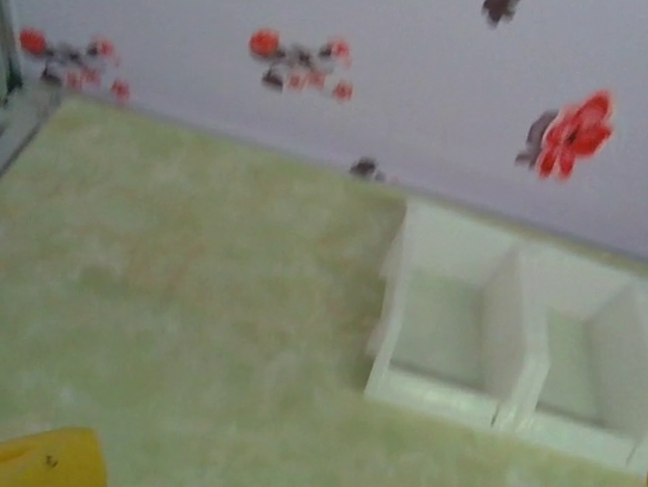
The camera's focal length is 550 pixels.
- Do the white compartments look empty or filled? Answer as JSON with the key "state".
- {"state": "empty"}
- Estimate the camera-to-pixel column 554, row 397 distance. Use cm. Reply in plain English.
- Roughly 49 cm.
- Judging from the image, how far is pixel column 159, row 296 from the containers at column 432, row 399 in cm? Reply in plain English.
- Looks like 24 cm.
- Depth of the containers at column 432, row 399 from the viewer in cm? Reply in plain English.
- Around 42 cm.
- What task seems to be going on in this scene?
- No clear task can be made out, as nothing is seen being held or moved.
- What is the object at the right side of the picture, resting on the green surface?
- It is a white open-topped organizer with separate compartments.
